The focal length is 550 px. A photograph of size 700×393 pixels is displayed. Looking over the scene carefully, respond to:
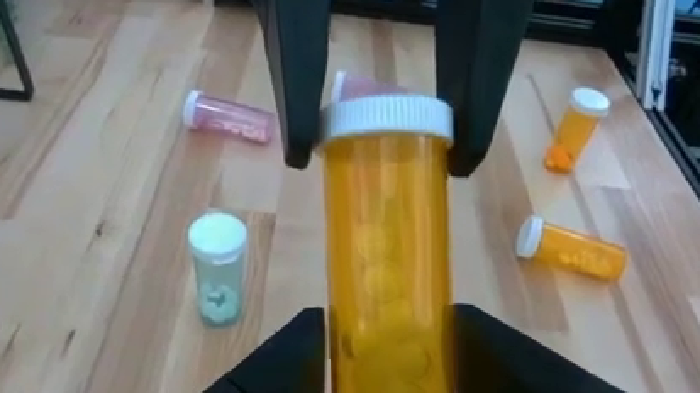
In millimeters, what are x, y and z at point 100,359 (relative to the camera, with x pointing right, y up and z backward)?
(-123, -81, -262)

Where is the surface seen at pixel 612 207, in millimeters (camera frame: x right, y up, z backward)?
(192, -9, -407)

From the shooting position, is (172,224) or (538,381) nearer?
(538,381)

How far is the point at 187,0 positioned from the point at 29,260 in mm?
338

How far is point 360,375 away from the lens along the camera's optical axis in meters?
0.091

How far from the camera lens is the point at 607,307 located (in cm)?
33.5

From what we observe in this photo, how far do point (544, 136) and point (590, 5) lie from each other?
245 mm

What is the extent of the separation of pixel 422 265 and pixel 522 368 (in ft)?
0.078

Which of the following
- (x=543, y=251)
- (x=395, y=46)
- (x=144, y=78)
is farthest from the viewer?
(x=395, y=46)

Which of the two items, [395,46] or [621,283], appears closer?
[621,283]

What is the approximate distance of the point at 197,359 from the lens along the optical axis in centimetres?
26.9

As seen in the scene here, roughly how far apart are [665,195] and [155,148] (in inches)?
15.05

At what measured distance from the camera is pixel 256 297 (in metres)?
0.303

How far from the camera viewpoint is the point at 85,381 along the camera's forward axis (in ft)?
0.828

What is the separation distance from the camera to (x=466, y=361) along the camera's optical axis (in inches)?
3.64

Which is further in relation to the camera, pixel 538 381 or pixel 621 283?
pixel 621 283

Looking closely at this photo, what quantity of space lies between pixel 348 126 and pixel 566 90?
48.3cm

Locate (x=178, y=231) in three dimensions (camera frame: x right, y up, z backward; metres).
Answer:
(-0.104, -0.021, -0.330)

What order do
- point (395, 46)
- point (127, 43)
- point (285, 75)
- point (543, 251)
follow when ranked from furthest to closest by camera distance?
point (395, 46) → point (127, 43) → point (543, 251) → point (285, 75)

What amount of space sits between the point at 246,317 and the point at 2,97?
0.864 ft

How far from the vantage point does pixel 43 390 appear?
246mm

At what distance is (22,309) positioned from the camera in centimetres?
27.6

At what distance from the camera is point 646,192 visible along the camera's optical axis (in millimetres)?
427
